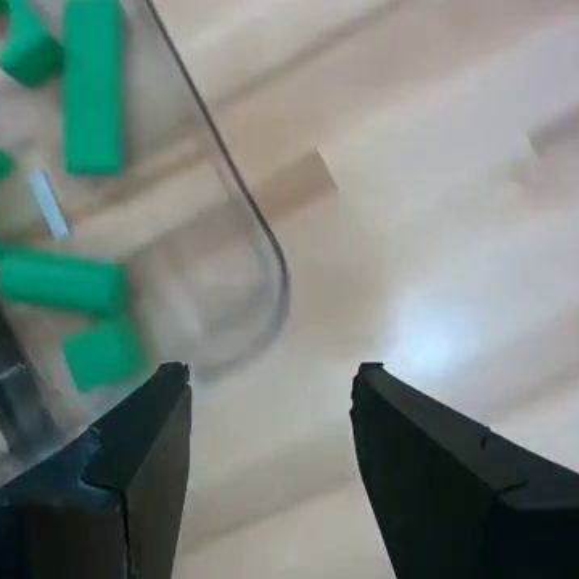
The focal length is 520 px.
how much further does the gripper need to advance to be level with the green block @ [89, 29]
7.8 in

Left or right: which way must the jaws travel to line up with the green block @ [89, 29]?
left

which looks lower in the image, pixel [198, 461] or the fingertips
pixel [198, 461]

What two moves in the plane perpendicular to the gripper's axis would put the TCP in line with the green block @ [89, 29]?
3.2 in left / 3.6 in up

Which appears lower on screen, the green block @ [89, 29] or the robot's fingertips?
the robot's fingertips

